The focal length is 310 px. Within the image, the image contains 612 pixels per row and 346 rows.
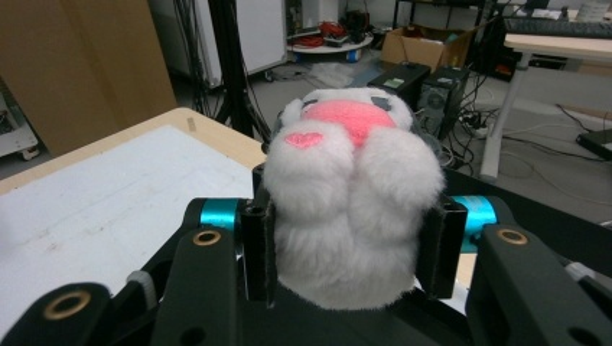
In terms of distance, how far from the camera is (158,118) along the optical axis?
70.5 centimetres

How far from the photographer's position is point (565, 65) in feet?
5.504

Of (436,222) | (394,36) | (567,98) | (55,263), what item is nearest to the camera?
(436,222)

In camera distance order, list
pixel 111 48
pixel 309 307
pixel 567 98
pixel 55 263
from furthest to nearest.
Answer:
pixel 111 48
pixel 567 98
pixel 55 263
pixel 309 307

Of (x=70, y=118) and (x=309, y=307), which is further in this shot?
(x=70, y=118)

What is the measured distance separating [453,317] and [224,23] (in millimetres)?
1312

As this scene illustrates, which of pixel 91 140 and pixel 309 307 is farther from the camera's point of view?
pixel 91 140

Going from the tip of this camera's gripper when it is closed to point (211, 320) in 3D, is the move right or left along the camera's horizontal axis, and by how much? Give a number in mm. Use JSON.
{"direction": "left", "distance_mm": 23}

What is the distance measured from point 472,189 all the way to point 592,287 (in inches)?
4.78

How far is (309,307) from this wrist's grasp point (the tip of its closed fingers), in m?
0.245

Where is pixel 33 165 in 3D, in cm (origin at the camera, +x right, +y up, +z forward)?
(-146.1, 4.0, 167.3)

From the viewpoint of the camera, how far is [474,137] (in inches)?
69.43

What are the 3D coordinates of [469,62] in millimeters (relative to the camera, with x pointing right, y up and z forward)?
(1346, 903, 2560)

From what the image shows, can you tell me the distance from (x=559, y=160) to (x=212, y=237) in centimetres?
200.8

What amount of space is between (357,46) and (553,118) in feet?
5.257

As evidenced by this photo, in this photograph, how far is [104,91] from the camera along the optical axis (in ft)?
5.720

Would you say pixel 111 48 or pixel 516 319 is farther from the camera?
pixel 111 48

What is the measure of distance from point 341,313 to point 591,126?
7.489 feet

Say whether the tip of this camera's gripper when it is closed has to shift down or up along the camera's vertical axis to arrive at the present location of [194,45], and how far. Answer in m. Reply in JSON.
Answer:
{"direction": "up", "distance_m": 0.532}

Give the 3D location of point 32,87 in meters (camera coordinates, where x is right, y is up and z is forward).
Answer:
(-1.350, 0.422, 1.539)

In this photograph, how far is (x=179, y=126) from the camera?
2.218ft

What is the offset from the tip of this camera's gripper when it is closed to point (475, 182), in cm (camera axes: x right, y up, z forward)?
(8.5, 0.1, 6.1)

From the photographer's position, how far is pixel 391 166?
7.9 cm

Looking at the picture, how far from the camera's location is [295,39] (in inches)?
111.93

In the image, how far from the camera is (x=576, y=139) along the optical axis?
5.600 feet

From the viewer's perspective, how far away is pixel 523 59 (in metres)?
1.368

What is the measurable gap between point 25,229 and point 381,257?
52.5 cm
